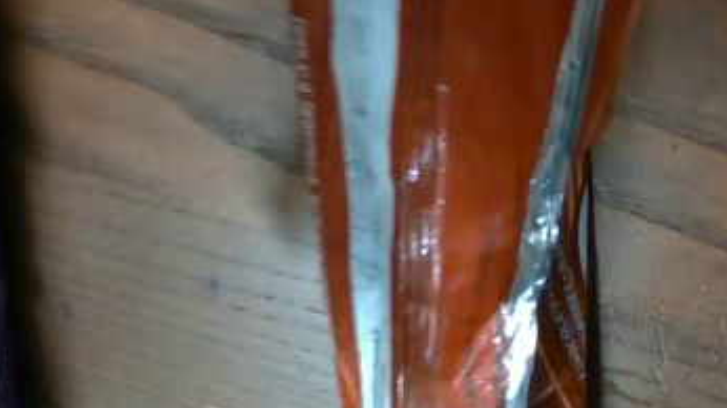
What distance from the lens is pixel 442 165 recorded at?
0.072 meters

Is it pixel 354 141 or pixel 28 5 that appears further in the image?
pixel 28 5

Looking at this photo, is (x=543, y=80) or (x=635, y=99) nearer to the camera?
(x=543, y=80)

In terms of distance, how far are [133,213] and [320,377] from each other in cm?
4.7

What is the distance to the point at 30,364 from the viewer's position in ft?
0.528

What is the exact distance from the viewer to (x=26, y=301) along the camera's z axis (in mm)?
150

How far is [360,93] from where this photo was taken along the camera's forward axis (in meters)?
0.074

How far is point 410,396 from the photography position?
89mm

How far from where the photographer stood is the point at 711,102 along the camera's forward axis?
8.6 centimetres

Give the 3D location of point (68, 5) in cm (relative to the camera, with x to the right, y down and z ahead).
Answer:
(-4.5, -3.0, 11.0)

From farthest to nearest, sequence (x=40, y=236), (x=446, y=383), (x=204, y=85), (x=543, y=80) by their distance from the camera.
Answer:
(x=40, y=236)
(x=204, y=85)
(x=446, y=383)
(x=543, y=80)

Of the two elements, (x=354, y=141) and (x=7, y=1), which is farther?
(x=7, y=1)

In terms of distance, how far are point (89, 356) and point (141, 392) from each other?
0.014m

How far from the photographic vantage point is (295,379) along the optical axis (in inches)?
5.38

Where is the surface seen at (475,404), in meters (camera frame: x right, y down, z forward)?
(0.014, 0.026, 0.084)

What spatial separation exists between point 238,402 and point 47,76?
0.073 m

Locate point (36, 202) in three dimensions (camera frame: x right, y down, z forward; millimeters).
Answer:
(-61, 0, 133)

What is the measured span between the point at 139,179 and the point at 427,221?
0.066 meters

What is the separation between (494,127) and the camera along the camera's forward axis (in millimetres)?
68

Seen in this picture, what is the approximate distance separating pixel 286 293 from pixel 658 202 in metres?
0.066

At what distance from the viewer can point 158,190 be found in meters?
0.123

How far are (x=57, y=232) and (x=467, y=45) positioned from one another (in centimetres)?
10.0

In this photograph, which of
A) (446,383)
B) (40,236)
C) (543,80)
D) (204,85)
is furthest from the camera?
(40,236)
